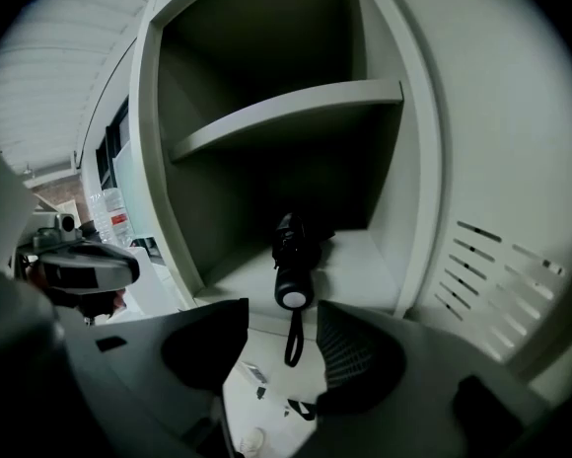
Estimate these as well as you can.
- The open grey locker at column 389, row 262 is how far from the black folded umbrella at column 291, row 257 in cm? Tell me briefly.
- My estimate is 13.3 cm.
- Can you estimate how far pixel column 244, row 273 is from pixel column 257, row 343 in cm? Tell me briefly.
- Just about 10.3 cm.
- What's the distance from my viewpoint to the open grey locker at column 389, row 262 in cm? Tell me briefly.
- 17.8 cm from the camera.
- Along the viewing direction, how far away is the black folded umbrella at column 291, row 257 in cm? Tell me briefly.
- Looks like 18.1 cm.
